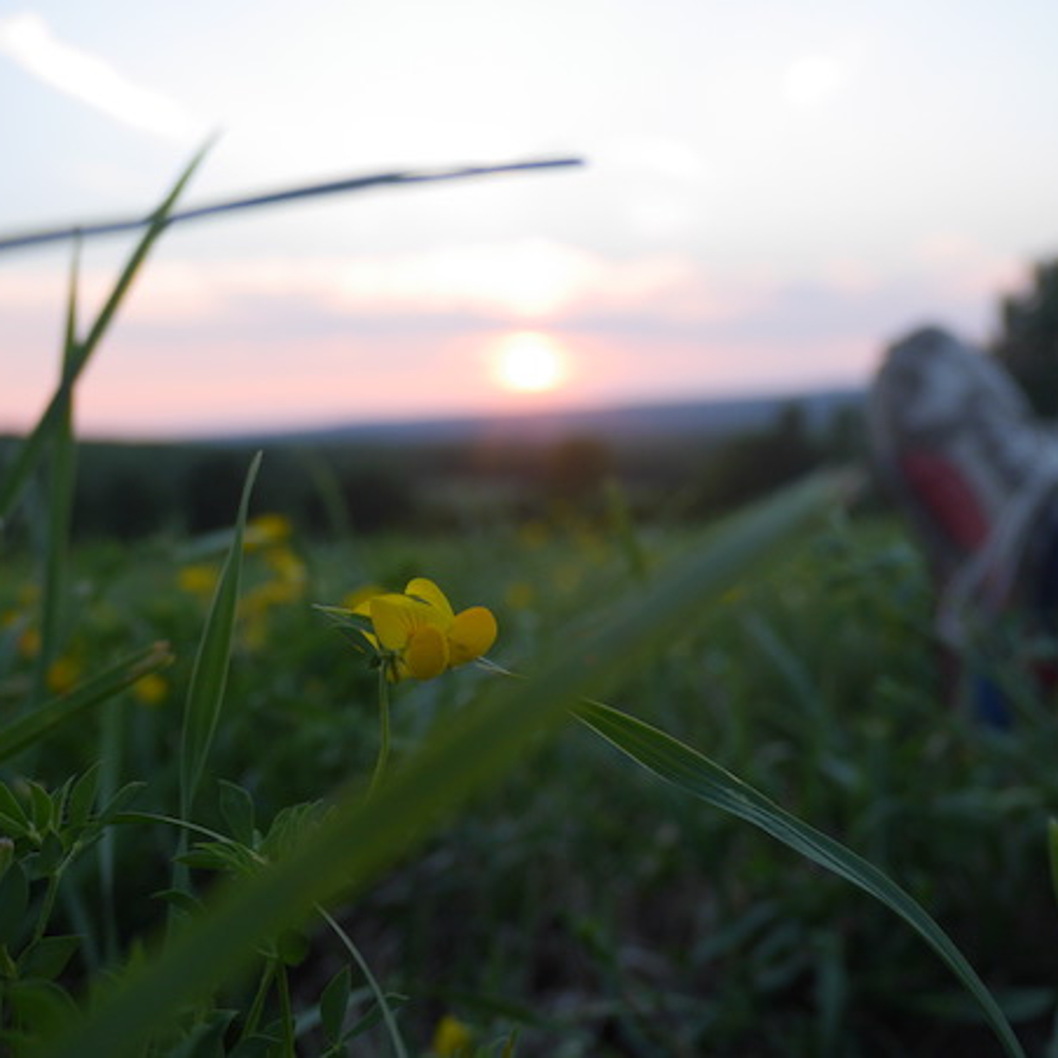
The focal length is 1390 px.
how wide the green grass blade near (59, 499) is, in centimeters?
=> 0.6 cm
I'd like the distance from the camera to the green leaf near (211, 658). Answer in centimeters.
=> 35.2 cm
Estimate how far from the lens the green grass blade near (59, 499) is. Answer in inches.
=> 16.6 in
